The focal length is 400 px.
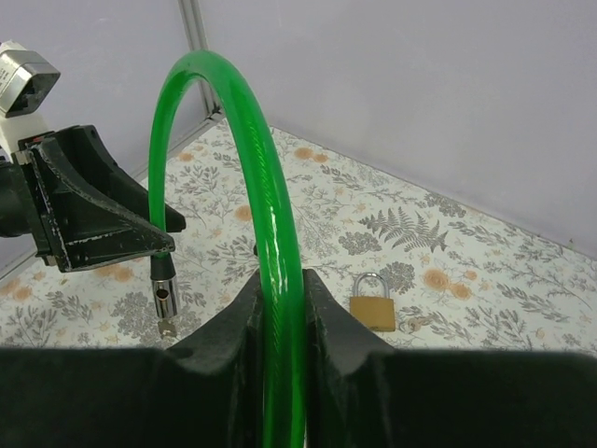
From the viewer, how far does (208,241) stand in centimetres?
72.7

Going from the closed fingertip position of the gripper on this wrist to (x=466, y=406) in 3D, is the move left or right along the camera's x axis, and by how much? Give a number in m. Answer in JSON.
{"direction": "right", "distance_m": 0.018}

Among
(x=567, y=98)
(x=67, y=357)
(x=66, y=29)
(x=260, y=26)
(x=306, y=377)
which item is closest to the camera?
(x=67, y=357)

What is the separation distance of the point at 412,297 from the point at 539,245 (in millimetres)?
250

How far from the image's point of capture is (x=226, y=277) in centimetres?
67.5

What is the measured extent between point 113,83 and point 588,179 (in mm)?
848

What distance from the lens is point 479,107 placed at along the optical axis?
0.64 m

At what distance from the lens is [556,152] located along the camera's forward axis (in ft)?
2.01

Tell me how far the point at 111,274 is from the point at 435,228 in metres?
0.57

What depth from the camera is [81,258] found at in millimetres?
307

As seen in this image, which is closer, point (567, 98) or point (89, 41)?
point (567, 98)

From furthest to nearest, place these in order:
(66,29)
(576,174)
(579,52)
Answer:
(66,29)
(576,174)
(579,52)

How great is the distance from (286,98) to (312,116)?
71mm

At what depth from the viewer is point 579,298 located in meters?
0.63

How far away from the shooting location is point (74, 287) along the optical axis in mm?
670

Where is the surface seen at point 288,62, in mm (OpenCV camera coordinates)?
(-20, -321, 803)

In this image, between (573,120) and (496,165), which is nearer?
(573,120)

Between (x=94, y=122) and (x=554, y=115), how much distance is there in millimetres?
802

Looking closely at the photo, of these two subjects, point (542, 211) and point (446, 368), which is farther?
point (542, 211)

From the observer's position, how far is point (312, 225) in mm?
743

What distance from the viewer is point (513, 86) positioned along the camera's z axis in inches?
23.12

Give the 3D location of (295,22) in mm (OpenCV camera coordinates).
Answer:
(-7, -364, 733)

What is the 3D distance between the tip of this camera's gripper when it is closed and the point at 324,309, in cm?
4.8

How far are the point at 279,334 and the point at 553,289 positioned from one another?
672 millimetres

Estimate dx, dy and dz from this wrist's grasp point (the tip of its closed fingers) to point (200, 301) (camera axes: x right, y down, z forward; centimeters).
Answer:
(-15.4, 10.6, 49.7)

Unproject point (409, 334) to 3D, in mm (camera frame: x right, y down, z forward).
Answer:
(164, 164, 599)

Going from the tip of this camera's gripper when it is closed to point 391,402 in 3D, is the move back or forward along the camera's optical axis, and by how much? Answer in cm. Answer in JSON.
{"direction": "back", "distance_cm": 11.5}
